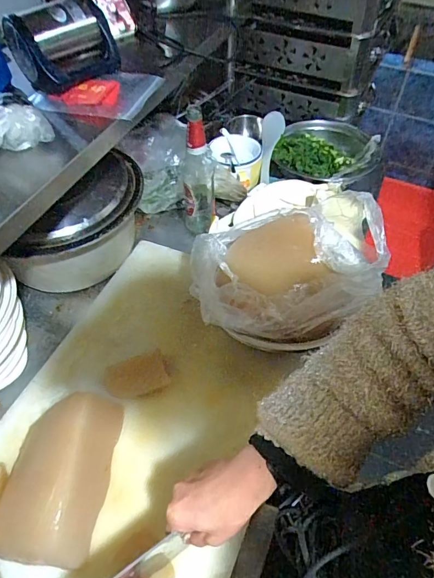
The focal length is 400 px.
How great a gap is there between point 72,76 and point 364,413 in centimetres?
63.7

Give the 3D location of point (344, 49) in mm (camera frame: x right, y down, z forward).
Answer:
(285, -534, 891)

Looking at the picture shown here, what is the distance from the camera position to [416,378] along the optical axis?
14.10 inches

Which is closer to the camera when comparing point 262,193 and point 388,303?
point 388,303

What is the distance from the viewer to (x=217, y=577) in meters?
0.485

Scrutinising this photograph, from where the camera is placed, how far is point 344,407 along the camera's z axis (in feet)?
1.208

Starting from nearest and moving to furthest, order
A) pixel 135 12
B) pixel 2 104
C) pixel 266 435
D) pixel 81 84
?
1. pixel 266 435
2. pixel 2 104
3. pixel 81 84
4. pixel 135 12

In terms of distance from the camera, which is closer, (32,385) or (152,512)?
(152,512)

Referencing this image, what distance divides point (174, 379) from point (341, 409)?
312mm

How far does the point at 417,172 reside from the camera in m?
2.216

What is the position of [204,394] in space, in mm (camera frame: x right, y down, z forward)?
(-19, 160, 609)

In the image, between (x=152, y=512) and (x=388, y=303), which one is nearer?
(x=388, y=303)

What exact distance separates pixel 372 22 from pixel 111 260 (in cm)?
77.0

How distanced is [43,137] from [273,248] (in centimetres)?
39.0

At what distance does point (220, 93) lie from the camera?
39.21 inches

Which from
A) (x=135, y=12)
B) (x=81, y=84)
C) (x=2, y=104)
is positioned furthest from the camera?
(x=135, y=12)

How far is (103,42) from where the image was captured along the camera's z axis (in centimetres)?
62.9

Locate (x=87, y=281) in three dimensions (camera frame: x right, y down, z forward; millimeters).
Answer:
(-251, -14, 776)

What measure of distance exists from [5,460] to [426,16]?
288.3 cm

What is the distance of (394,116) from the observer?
2.060m

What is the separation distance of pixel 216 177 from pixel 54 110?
0.358m

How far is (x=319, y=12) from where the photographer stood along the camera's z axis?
2.810ft

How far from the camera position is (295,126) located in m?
0.997
